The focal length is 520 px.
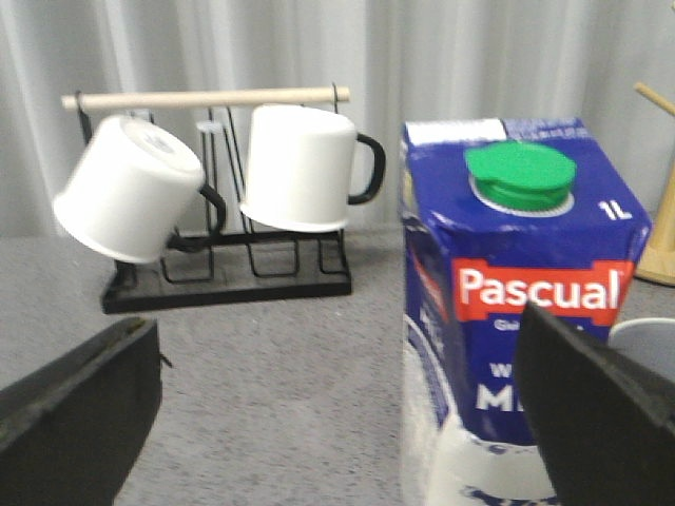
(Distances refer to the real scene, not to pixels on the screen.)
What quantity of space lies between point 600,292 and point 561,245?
1.9cm

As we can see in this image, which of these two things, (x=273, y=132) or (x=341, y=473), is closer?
(x=341, y=473)

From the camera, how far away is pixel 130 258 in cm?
42.5

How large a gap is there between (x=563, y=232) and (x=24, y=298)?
0.490 metres

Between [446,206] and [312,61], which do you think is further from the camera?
[312,61]

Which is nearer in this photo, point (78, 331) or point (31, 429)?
point (31, 429)

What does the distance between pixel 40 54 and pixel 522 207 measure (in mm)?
571

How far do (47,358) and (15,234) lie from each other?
32.3 cm

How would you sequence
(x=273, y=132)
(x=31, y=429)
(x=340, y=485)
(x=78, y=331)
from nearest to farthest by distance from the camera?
(x=31, y=429) < (x=340, y=485) < (x=273, y=132) < (x=78, y=331)

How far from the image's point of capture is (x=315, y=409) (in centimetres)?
34.8

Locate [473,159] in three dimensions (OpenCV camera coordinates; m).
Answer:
(0.044, -0.023, 0.171)

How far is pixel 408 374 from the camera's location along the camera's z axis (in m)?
0.259

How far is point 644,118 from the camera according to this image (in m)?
0.639

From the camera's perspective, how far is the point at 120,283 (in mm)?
491

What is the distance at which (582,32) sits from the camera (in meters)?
0.561

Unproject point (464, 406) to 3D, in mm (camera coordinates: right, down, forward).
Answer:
(44, 62, 182)

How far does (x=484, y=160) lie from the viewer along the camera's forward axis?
17.0 centimetres

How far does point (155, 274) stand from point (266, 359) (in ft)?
0.580

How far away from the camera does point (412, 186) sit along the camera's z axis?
182 millimetres

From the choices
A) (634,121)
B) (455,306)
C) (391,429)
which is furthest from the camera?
(634,121)

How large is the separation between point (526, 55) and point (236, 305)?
1.391 feet

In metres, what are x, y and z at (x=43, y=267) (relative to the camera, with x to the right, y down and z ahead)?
(-0.305, 0.039, 0.540)

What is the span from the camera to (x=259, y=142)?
1.341 feet
